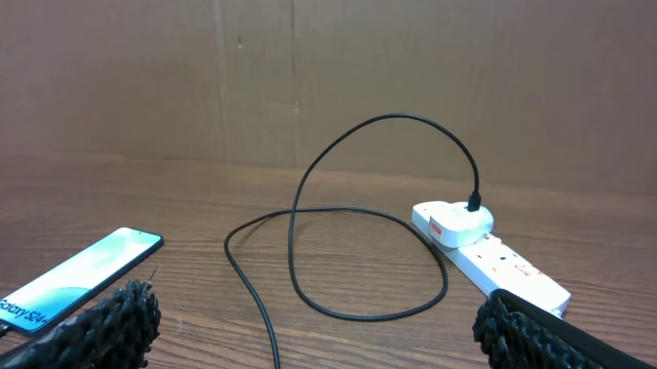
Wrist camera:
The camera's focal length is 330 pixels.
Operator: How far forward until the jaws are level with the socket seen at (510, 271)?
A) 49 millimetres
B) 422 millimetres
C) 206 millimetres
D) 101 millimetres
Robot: C
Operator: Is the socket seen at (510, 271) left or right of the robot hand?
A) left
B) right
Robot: B
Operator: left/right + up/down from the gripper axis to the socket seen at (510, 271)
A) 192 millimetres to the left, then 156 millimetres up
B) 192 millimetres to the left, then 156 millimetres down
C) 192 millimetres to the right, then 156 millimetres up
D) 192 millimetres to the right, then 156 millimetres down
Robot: D
